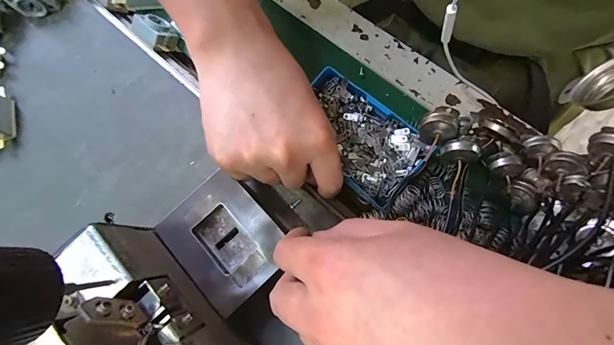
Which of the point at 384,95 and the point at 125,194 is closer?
the point at 125,194

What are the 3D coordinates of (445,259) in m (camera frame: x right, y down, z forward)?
(0.052, 0.033, 0.123)

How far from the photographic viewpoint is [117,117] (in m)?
0.271

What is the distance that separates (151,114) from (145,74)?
0.040 m

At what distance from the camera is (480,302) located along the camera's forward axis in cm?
11.0

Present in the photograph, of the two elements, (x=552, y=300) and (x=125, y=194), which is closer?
(x=552, y=300)

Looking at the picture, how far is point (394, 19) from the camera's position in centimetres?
32.0

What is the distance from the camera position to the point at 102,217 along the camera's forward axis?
25.1 cm

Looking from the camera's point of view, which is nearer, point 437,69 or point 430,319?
point 430,319

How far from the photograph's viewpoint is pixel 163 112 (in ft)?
0.883

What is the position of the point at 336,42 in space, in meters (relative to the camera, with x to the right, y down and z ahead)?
(0.028, -0.126, 0.309)

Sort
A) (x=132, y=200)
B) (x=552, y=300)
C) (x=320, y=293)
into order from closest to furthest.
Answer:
(x=552, y=300) → (x=320, y=293) → (x=132, y=200)

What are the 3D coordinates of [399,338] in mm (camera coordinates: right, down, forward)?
(33, 59, 115)

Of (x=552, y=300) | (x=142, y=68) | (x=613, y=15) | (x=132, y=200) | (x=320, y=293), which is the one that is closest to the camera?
(x=552, y=300)

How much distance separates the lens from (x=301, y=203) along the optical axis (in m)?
0.243

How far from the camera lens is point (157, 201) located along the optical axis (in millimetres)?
252

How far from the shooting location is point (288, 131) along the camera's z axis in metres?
0.191

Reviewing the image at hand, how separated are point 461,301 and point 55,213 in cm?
29.4

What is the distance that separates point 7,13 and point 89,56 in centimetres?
11.8

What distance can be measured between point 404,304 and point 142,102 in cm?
26.1

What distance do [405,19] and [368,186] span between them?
0.596 ft

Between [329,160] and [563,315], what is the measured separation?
0.135 metres

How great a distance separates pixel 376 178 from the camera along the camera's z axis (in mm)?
260
